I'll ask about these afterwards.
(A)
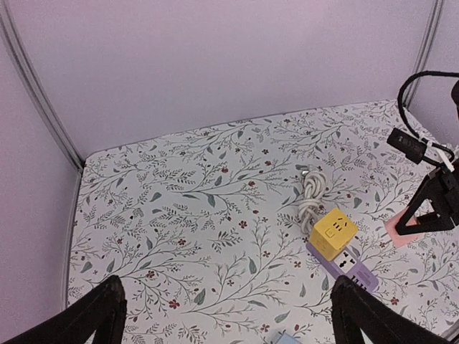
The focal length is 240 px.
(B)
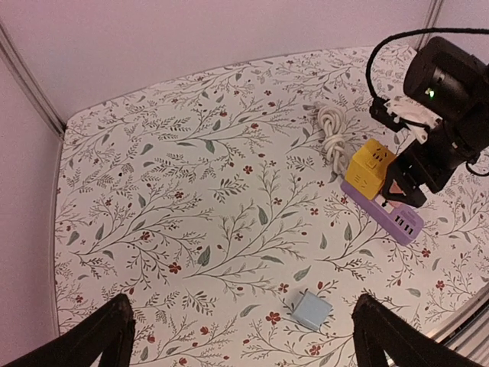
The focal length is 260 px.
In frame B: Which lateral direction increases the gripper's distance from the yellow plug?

left

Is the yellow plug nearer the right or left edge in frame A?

right

